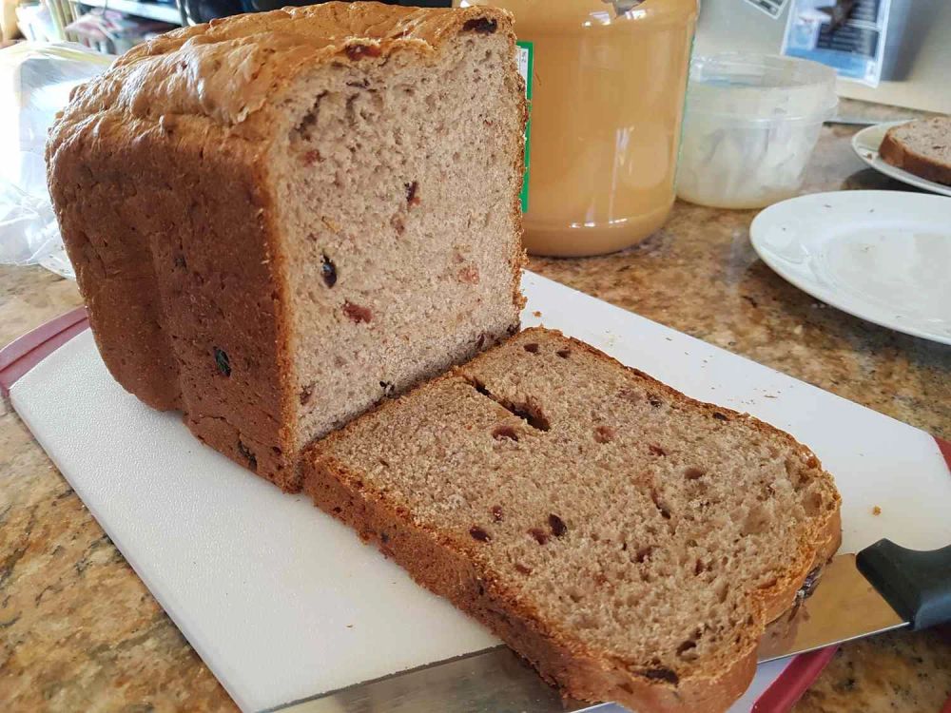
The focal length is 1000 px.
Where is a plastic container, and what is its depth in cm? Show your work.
Location: (751, 128)
Edge pixels: (692, 201), (805, 60)
Apparent size = sqrt((805 - 692)^2 + (201 - 60)^2) = 181 px
Physical size: about 13.0 cm
Depth = focal length * physical size / apparent size = 1000 * 13.0 / 181 = 71.8 cm
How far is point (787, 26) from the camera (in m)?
0.920
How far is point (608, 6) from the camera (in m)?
0.570
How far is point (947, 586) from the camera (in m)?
0.420
